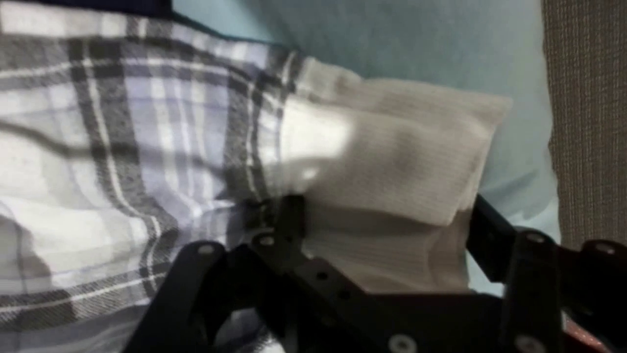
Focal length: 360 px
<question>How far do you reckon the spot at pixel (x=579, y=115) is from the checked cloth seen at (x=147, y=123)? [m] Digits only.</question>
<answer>1.121</answer>
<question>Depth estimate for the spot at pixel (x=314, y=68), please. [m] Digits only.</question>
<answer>0.126</answer>
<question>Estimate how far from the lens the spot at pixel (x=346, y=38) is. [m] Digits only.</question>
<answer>0.128</answer>
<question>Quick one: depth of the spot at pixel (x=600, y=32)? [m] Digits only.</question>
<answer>0.857</answer>
